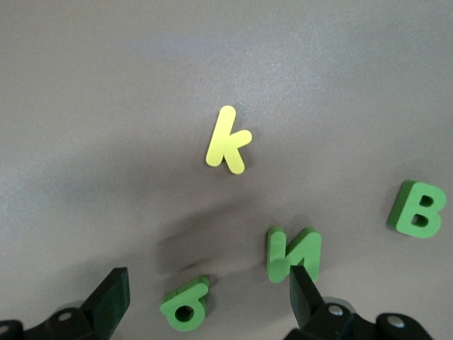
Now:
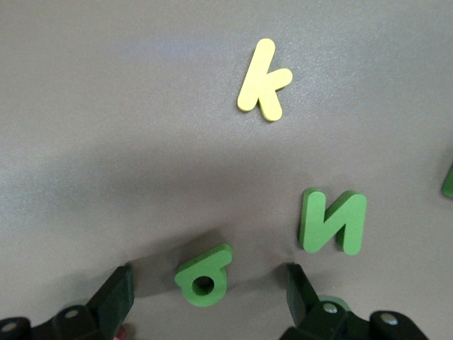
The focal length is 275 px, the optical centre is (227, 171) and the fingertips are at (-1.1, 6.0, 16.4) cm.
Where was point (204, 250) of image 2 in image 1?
[185, 283]
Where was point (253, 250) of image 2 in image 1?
[226, 282]
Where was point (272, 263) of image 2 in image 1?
[243, 296]
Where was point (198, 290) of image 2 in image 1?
[180, 317]
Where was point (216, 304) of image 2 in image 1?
[197, 330]
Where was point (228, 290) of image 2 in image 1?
[206, 317]
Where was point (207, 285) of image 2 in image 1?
[188, 313]
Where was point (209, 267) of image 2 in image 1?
[189, 298]
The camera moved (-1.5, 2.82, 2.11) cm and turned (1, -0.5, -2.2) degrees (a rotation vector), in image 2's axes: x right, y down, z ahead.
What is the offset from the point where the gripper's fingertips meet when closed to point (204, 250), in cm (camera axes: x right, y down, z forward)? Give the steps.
Match in image 1: (185, 283)
Lens distortion: small
Without the rotation = (185, 283) rotated by (-1, 0.5, 2.2) degrees = (183, 287)
Shift in y = 287 - 250 = 37 px
Pixels from centre = 287 - 171 = 116 px
Depth = (focal length * move down - pixels from centre * move ahead) / shift = (275 * 2.82 - 116 * 2.11) / 37 = (775.5 - 244.76) / 37 = 530.74 / 37 = 14.3 cm
Right of the camera = (x - centre x) * depth / focal length = (204 - 227) * 14.3 / 275 = -1.2 cm
Down from the camera = (y - centre y) * depth / focal length = (250 - 171) * 14.3 / 275 = 4.1 cm
From the fingertips = (right, down, depth) - fingertips = (-1.2, 4.1, 14.3) - (-1.1, 6.0, 16.4) = (-0.1, -1.9, -2.1) cm
Between the fingers? no
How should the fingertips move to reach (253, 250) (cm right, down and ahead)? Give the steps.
Match in image 1: (226, 282)
Lens distortion: small
Without the rotation = (226, 282) rotated by (-1, 0.5, 2.2) degrees = (224, 288)
Shift in y = 288 - 250 = 38 px
Pixels from centre = 288 - 171 = 117 px
Depth = (focal length * move down - pixels from centre * move ahead) / shift = (275 * 2.82 - 117 * 2.11) / 38 = (775.5 - 246.87) / 38 = 528.63 / 38 = 13.9 cm
Right of the camera = (x - centre x) * depth / focal length = (253 - 227) * 13.9 / 275 = 1.3 cm
Down from the camera = (y - centre y) * depth / focal length = (250 - 171) * 13.9 / 275 = 4.0 cm
From the fingertips = (right, down, depth) - fingertips = (1.3, 4.0, 13.9) - (-1.1, 6.0, 16.4) = (2.4, -2.0, -2.5) cm
Between the fingers? no
